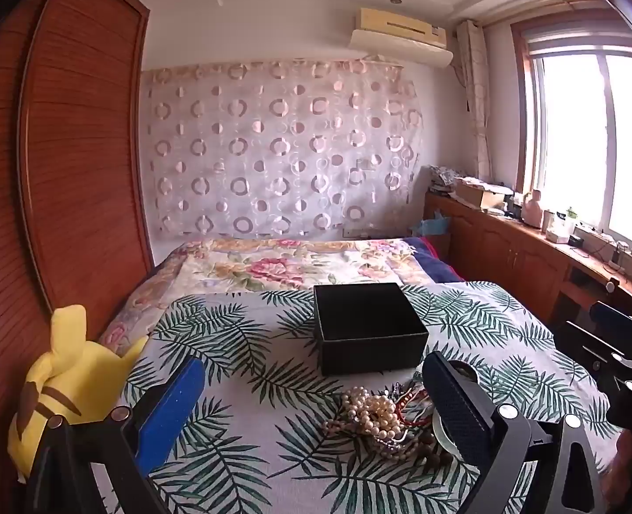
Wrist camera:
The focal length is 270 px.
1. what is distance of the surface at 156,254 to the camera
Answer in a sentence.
The depth is 6.9 feet.
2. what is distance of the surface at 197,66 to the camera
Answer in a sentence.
The depth is 5.3 feet.
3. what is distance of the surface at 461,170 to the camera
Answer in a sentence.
The depth is 7.0 feet.
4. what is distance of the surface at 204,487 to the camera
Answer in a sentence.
The depth is 0.5 feet.
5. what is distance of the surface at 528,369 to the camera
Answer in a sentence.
The depth is 0.9 feet.
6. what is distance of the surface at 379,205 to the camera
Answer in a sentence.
The depth is 7.3 feet.
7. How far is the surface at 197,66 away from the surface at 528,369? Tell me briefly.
About 8.2 feet, straight-line.
